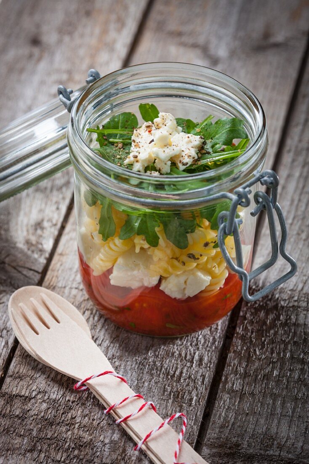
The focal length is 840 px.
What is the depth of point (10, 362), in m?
0.455
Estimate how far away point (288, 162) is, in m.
0.568
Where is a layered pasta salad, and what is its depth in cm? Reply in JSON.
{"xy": [161, 242], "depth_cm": 41.2}
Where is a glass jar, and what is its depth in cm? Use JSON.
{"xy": [160, 202], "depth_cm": 39.9}
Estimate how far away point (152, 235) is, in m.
0.406
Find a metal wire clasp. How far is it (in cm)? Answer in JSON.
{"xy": [233, 229], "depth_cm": 39.3}
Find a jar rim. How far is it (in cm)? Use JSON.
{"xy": [145, 177], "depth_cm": 39.3}
